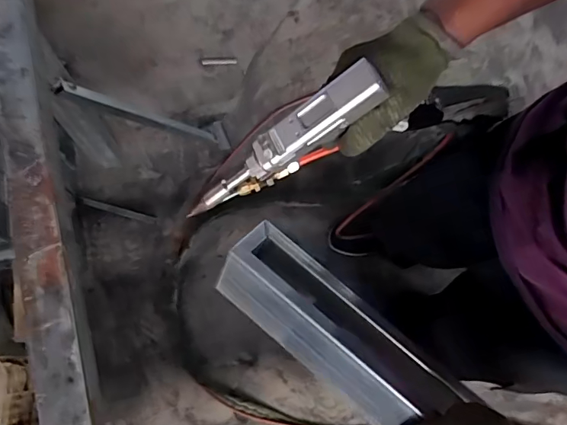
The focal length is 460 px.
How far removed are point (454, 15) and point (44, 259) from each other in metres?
0.696

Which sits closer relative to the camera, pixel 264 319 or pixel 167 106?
pixel 264 319

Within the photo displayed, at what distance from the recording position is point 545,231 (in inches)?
18.71

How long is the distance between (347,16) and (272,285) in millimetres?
1384

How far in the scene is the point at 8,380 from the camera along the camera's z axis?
75.3cm

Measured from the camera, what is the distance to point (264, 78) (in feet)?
5.398

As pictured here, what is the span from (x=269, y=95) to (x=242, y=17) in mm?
334

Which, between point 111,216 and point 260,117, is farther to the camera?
point 260,117

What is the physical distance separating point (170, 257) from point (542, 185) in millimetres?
1164

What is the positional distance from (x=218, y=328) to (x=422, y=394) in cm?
92.4

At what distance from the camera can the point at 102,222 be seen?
1448 millimetres

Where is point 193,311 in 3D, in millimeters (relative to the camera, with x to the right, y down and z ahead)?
(-277, 308, 1396)

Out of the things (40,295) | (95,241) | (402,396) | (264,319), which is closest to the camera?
(402,396)

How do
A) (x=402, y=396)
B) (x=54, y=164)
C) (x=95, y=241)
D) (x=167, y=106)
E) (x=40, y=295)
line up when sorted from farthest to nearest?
(x=167, y=106)
(x=95, y=241)
(x=54, y=164)
(x=40, y=295)
(x=402, y=396)

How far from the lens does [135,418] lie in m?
1.285

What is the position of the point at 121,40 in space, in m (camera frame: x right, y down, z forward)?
(-0.571, -0.596, 1.662)

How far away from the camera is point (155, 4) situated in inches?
68.51

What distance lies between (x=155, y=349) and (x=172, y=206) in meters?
0.454

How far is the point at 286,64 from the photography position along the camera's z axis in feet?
5.471

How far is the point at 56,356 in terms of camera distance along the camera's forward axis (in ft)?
2.381

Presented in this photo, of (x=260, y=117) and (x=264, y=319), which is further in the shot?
(x=260, y=117)

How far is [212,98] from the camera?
1.631 metres

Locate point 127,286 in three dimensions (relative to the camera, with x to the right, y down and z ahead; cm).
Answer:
(-49.7, 23.9, 144.4)
